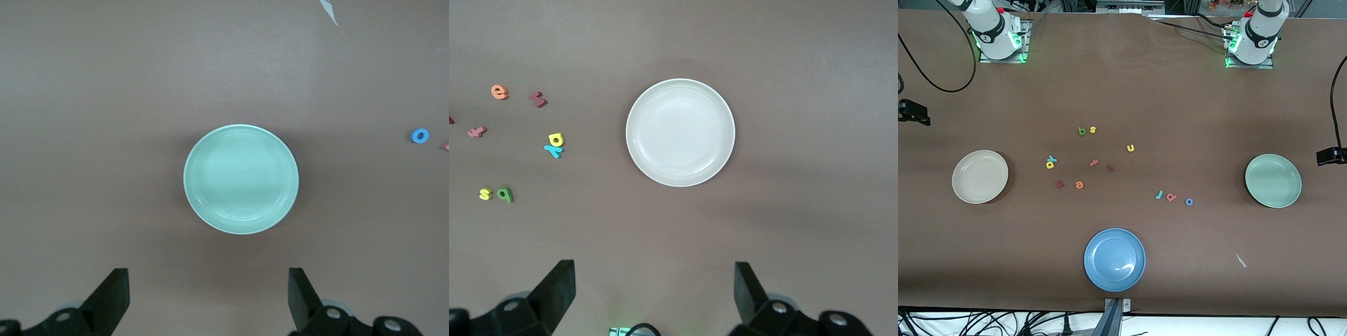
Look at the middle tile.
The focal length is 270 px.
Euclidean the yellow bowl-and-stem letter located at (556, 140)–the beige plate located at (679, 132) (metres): 0.243
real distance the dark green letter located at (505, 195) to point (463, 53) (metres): 0.280
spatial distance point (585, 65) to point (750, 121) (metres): 0.320
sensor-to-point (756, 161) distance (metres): 0.526
